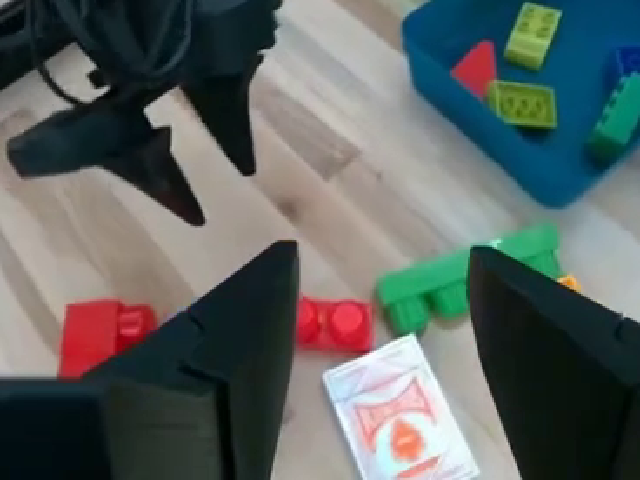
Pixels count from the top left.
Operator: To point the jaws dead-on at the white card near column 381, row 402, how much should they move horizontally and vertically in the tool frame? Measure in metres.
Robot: 0.021 metres right / 0.206 metres down
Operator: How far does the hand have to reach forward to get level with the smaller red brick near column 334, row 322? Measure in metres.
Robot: 0.207 metres
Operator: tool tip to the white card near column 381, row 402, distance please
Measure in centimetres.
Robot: 27.8 centimetres
